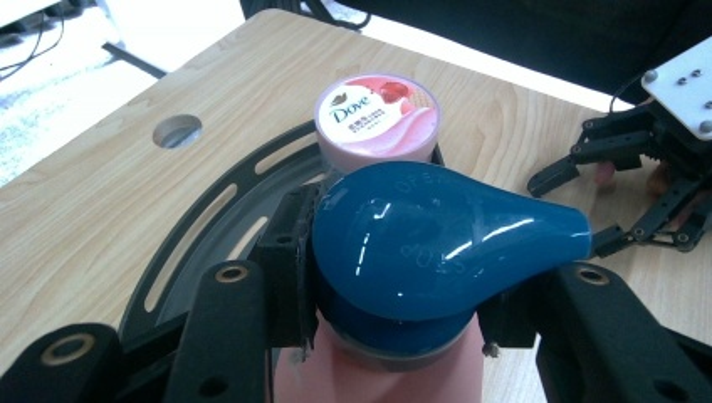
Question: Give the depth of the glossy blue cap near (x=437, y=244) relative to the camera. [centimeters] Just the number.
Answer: 7.4

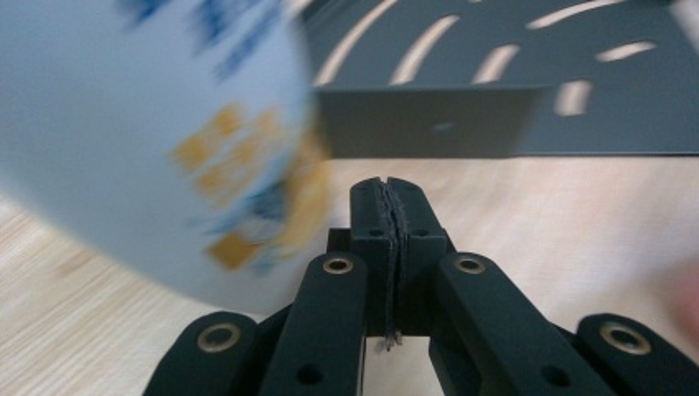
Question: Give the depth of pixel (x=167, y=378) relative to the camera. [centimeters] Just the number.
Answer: 5.0

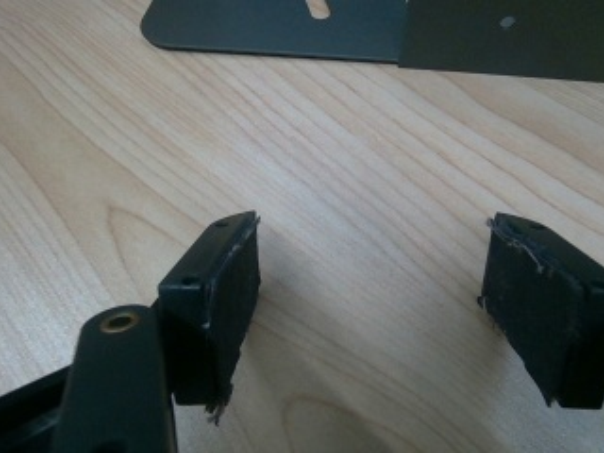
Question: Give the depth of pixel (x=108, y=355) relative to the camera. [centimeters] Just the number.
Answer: 5.9

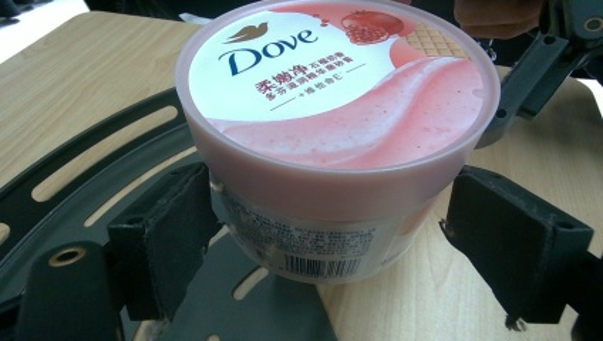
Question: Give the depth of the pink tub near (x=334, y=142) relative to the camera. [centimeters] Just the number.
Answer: 6.5

